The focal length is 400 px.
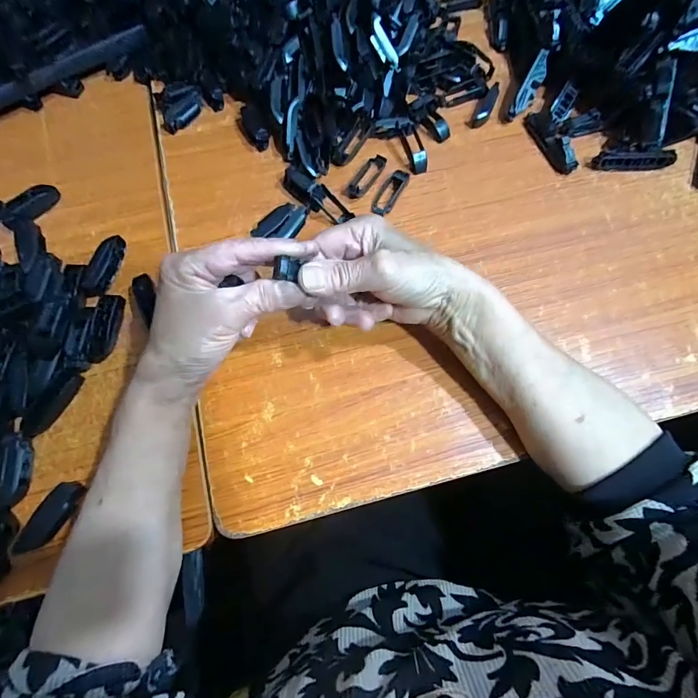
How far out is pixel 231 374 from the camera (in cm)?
34.2

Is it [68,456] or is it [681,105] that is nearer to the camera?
[68,456]

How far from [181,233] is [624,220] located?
0.43 meters

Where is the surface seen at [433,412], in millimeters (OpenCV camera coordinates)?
(69, 52, 332)

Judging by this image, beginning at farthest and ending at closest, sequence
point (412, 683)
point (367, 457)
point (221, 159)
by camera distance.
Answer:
point (221, 159) → point (367, 457) → point (412, 683)

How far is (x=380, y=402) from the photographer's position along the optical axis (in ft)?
1.10

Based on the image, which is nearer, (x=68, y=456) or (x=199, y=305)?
(x=199, y=305)

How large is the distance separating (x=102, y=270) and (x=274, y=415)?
20.5 centimetres

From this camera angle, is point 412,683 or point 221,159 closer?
point 412,683

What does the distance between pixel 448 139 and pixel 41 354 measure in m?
0.43

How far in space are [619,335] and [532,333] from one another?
0.12 meters

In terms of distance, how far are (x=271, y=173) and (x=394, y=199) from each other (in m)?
0.13

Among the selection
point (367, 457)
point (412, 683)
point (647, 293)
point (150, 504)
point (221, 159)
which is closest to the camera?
point (412, 683)

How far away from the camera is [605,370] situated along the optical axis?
1.132 feet

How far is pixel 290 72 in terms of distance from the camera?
1.315 feet

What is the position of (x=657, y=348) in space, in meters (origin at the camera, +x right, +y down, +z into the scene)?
(0.270, 0.000, 0.354)

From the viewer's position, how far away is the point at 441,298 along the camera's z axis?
0.29m

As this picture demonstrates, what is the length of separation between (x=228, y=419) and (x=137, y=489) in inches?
3.26

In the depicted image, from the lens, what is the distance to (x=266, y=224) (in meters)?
0.37

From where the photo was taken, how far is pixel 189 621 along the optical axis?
0.55 meters

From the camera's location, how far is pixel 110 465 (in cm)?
26.7

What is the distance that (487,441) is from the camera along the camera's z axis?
32.6 cm

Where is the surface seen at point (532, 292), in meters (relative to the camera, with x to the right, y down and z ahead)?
(0.166, -0.051, 0.367)
